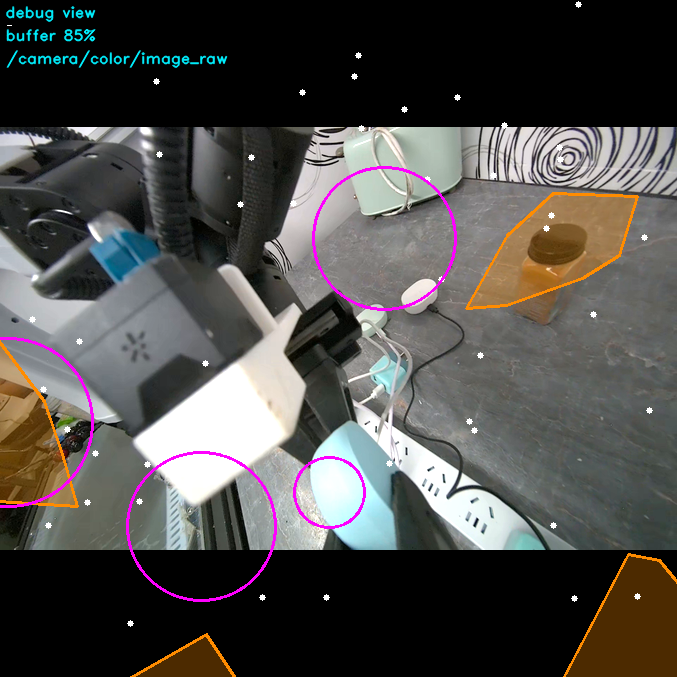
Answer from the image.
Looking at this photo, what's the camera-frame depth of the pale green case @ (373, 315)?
approx. 15.9 in
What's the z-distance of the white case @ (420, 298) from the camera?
approx. 16.9 in
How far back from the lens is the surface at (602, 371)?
approx. 11.3 in
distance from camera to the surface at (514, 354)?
approx. 13.5 in
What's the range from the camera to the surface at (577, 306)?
approx. 13.6 in
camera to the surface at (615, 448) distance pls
approx. 9.9 in
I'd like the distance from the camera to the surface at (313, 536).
approx. 10.6 in
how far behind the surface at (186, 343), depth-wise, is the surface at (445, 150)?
approx. 19.1 in
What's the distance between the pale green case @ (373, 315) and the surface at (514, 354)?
approx. 8.4 in
